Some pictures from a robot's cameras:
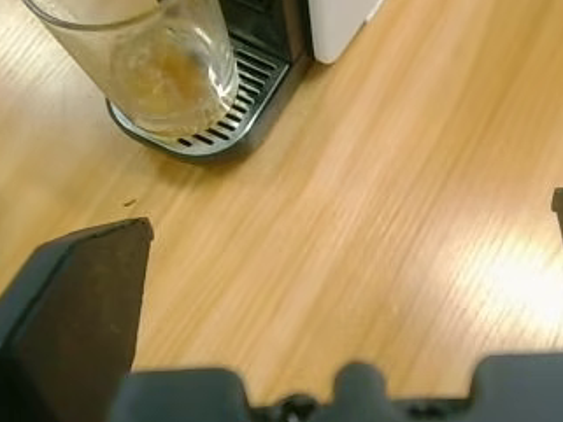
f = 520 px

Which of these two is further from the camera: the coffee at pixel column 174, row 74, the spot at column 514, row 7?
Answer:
the spot at column 514, row 7
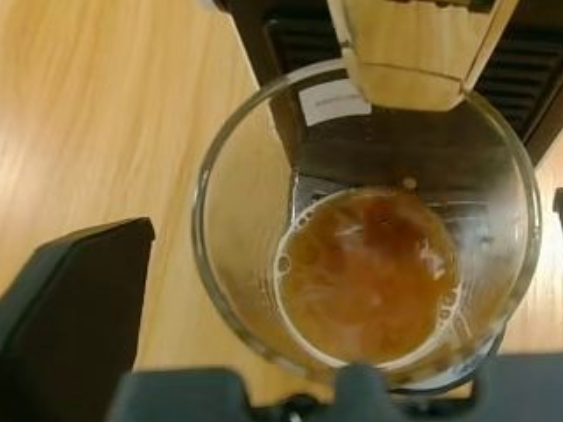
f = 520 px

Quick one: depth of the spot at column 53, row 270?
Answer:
~3.5 in
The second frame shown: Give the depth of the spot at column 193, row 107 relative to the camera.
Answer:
~9.9 in
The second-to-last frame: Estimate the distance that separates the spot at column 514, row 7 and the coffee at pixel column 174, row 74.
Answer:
~8.6 in
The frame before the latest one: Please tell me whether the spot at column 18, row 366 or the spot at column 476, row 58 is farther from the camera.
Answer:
the spot at column 476, row 58
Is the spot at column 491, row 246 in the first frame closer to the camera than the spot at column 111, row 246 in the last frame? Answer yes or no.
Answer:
no
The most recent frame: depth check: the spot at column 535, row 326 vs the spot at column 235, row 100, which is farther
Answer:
the spot at column 235, row 100
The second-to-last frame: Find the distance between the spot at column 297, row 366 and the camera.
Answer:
~10.0 in
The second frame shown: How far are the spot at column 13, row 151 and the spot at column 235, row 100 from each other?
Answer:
~4.1 in
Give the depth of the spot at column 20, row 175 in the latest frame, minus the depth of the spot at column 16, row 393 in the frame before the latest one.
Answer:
6.9 in
